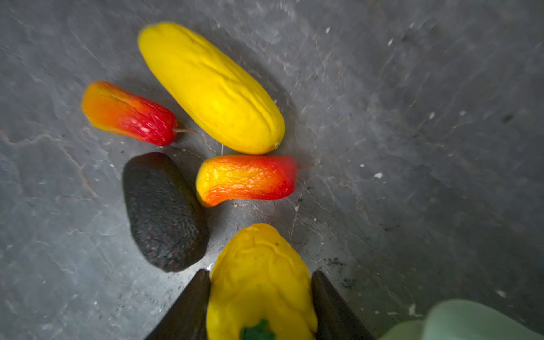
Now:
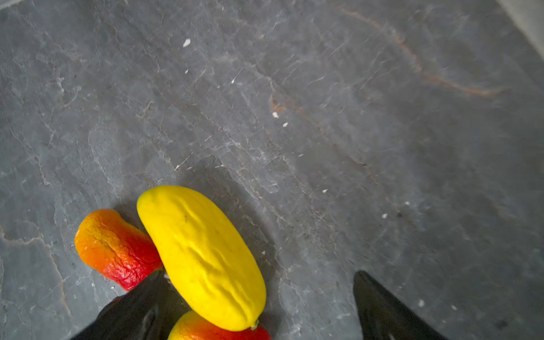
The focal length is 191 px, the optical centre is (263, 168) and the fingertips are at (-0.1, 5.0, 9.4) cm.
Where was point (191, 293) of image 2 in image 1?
[211, 101]
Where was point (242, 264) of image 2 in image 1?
[257, 87]
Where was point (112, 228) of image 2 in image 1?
[118, 88]
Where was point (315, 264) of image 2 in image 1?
[327, 102]
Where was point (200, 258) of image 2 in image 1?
[215, 70]
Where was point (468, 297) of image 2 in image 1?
[475, 100]
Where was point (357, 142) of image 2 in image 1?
out of view
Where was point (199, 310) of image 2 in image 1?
[223, 123]
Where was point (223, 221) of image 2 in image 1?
[231, 59]
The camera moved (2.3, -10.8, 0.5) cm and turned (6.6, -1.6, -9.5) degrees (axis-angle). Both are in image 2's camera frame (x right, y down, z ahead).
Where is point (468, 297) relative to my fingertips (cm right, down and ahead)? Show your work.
In image 1: (475, 100)
Lens distortion: small, but non-square pixels can throw off triangulation
Depth ~ 16.4 cm
Right of the camera ~ 17.7 cm
Down from the camera ~ 10.3 cm
From the fingertips = (right, down, depth) - fingertips = (17.7, 10.3, 16.4) - (-0.1, 5.0, 9.4) = (17.8, 5.3, 7.0) cm
Between the fingers? no
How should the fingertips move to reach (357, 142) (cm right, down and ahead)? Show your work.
In image 1: out of view, so can't triangulate
Depth ~ 18.7 cm
Right of the camera = (x - centre x) * depth / focal length = (357 - 263) * 18.7 / 191 = 9.2 cm
Down from the camera = (y - centre y) * depth / focal length = (142 - 168) * 18.7 / 191 = -2.5 cm
From the fingertips = (right, down, depth) - fingertips = (9.2, -2.5, 18.7) - (-0.1, 5.0, 9.4) = (9.3, -7.5, 9.3) cm
Between the fingers? no
